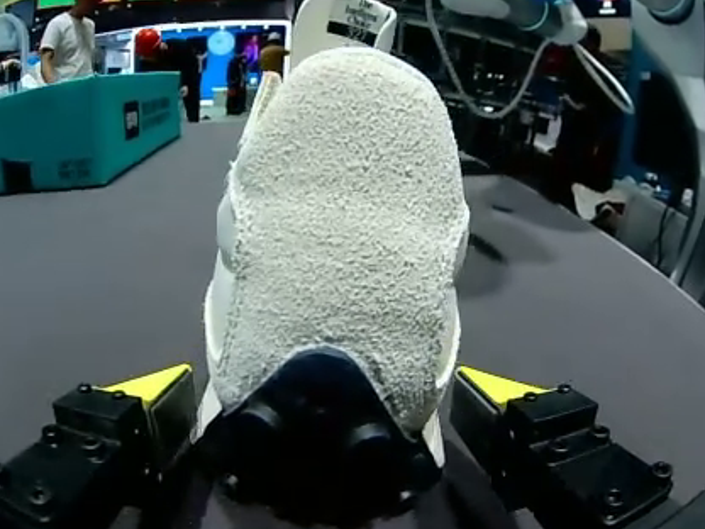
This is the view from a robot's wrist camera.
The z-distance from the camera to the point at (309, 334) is 0.077 meters.
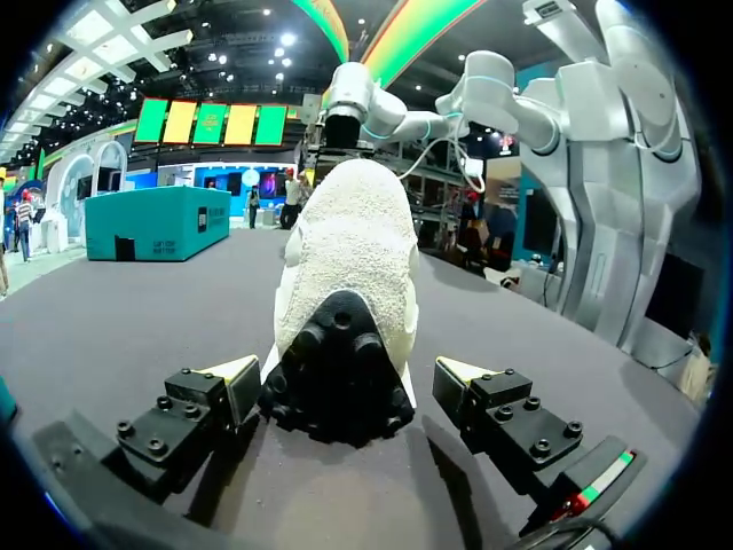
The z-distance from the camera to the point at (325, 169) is 0.445 meters.
